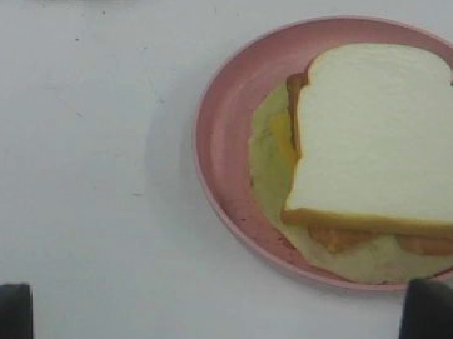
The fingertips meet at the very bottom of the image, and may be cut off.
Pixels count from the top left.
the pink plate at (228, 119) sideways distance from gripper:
1.5 centimeters to the right
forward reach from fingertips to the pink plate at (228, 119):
31.7 centimeters
